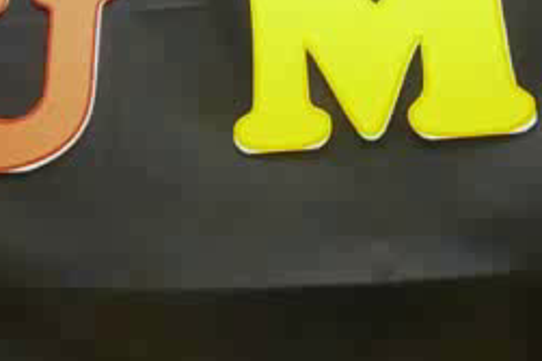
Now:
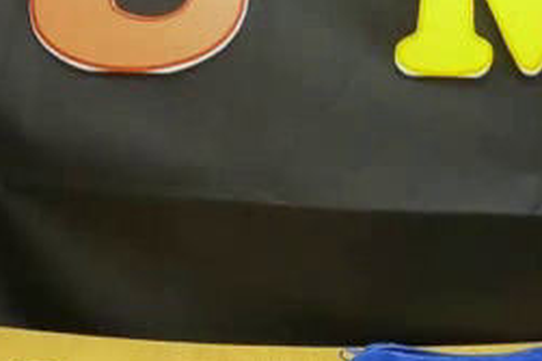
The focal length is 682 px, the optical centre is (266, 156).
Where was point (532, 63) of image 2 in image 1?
[373, 128]
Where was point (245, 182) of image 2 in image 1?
[100, 267]
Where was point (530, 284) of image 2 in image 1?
[395, 350]
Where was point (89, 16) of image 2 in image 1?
out of view
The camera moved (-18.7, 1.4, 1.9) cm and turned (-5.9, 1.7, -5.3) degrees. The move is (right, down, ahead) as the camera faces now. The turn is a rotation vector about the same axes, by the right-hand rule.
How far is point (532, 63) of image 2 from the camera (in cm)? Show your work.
In image 1: (373, 128)
Lens distortion: too large to triangulate
Depth ≈ 68.3 cm
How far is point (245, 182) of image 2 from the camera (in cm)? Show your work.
In image 1: (100, 267)
Lens distortion: too large to triangulate
Depth ≈ 69.8 cm
